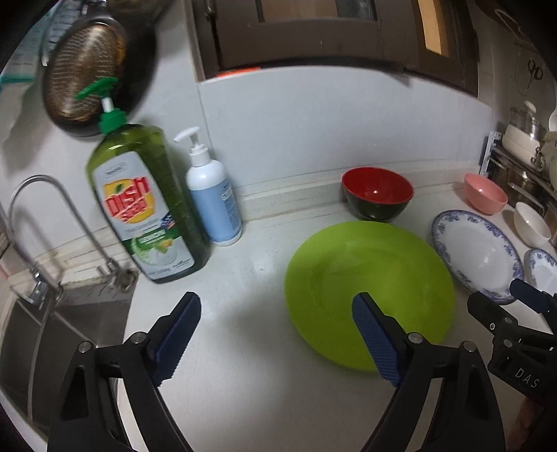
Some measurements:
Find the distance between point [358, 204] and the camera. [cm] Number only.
29.9
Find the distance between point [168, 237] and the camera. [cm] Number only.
24.5
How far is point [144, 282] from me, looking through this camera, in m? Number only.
0.297
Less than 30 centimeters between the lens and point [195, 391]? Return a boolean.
true
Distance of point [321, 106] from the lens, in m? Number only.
0.285
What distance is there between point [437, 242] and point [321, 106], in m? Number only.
0.278
